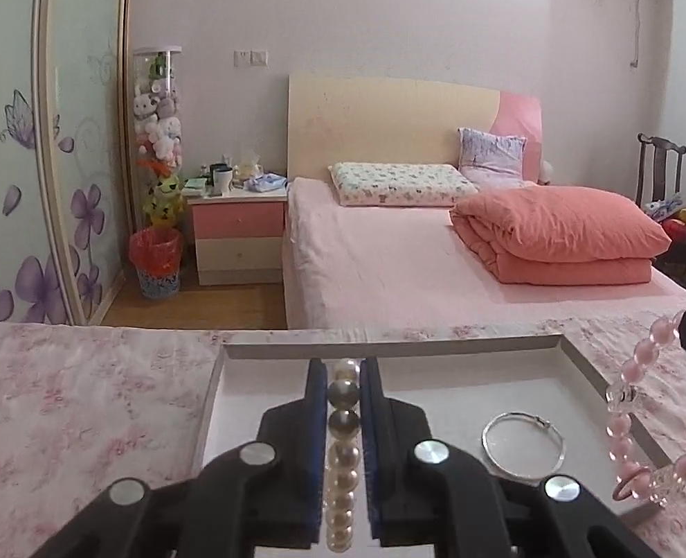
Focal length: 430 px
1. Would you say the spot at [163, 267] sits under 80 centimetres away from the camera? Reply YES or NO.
NO
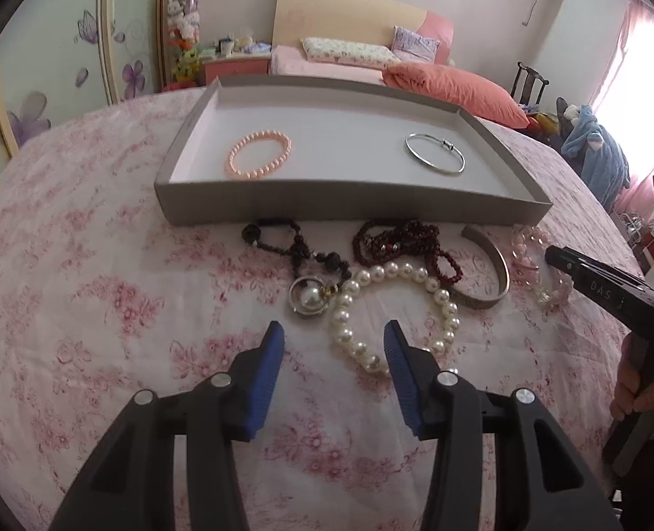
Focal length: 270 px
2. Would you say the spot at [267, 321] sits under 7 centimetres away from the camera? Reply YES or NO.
NO
